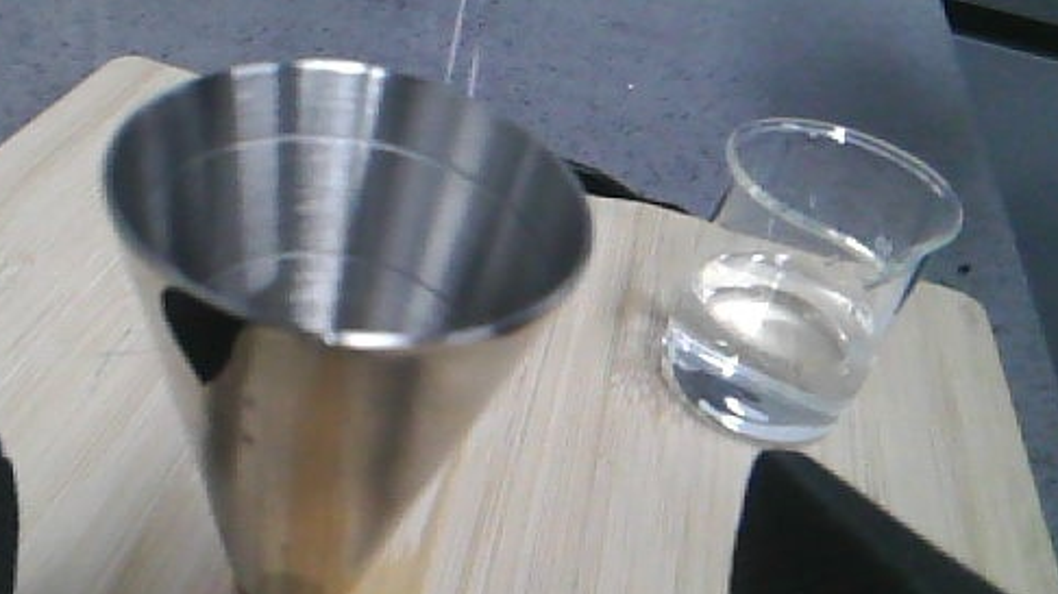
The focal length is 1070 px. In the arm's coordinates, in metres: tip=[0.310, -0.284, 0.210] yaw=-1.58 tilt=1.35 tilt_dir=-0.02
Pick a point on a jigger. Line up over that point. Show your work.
Jigger: at (345, 364)
Spot straight below the gripper: (382, 515)
Offset right in the image: about -0.007 m
Offset up in the image: about -0.008 m (measured in the arm's xy plane; from this camera angle, the point appears above the landing spot)
Image right, in the arm's axes = (cos(yaw), sin(yaw)) = (cos(-1.58), sin(-1.58)) = (-0.009, -1.000)
Image up, in the arm's axes = (-sin(yaw), cos(yaw)) = (1.000, -0.009)
Move = offset right * image right + offset up * image up = -0.007 * (-0.009, -1.000) + (-0.008) * (1.000, -0.009) = (-0.008, 0.007) m
Goal = tip + move = (0.310, -0.284) + (-0.008, 0.007) = (0.302, -0.277) m
Length of the move = sqrt((-0.008)^2 + 0.007^2) = 0.011 m
Lined up to begin with (within 0.02 m)? 0.011 < 0.02, so yes
